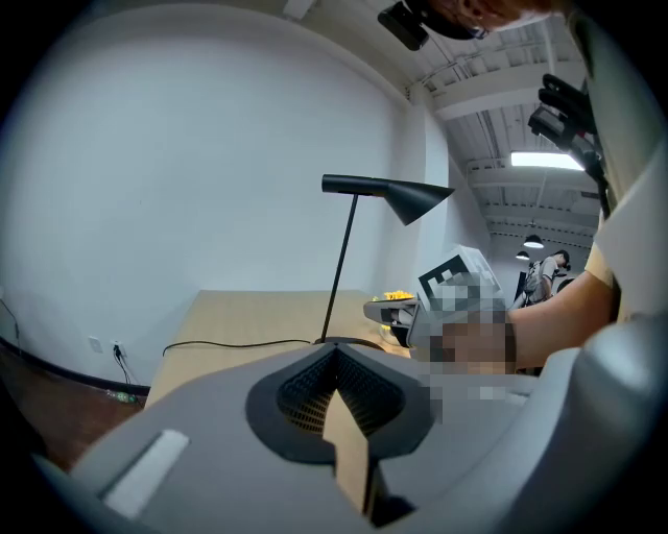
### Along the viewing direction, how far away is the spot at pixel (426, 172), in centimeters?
Roughly 104.1 centimeters.

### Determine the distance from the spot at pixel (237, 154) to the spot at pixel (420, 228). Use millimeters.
Looks like 1243 millimeters.

